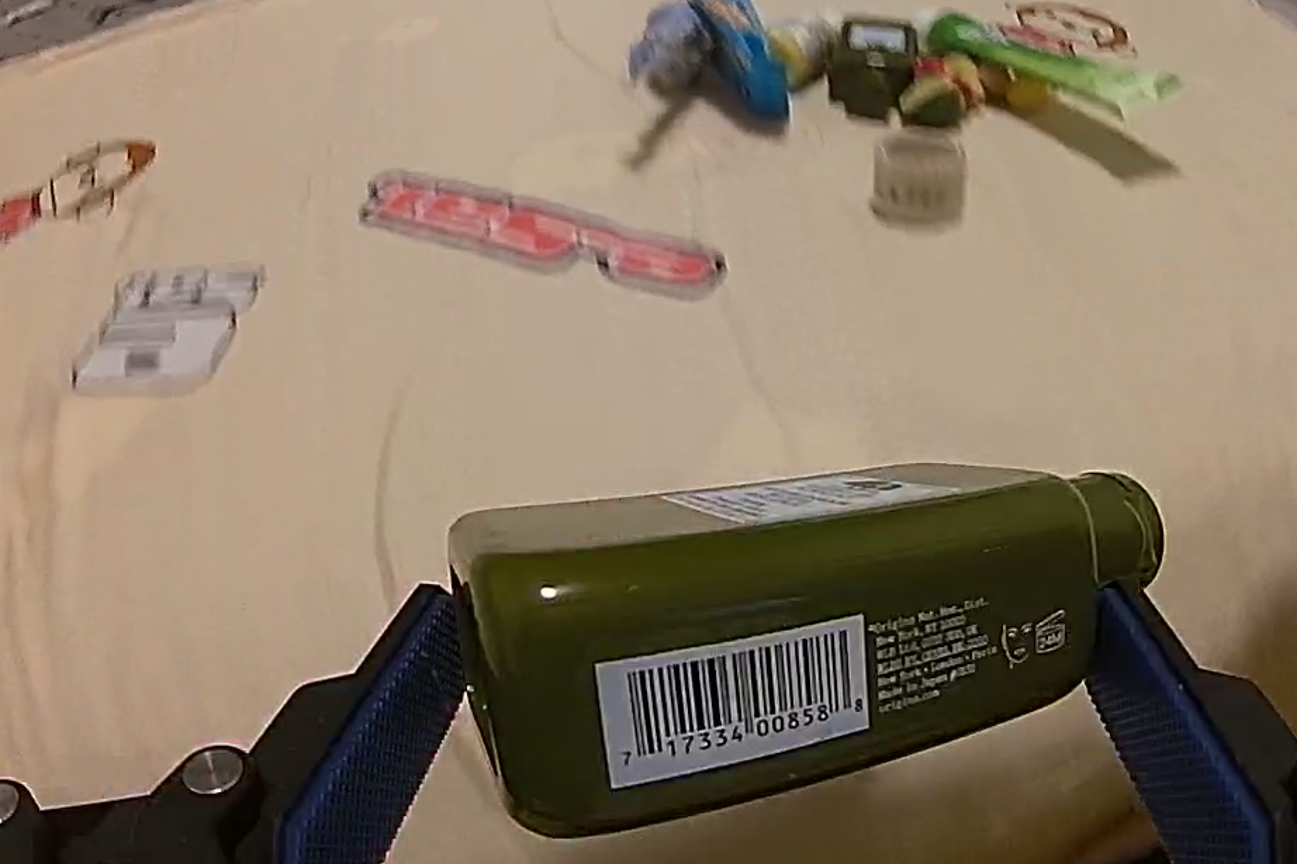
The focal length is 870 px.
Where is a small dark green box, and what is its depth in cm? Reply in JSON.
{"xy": [871, 61], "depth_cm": 37.7}
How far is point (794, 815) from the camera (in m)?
0.162
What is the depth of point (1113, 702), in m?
0.097
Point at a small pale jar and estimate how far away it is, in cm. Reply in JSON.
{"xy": [920, 176], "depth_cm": 29.7}
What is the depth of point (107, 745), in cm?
14.2
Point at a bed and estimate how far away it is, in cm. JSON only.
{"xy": [76, 581], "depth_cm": 16.4}
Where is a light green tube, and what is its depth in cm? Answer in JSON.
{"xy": [1075, 75], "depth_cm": 36.2}
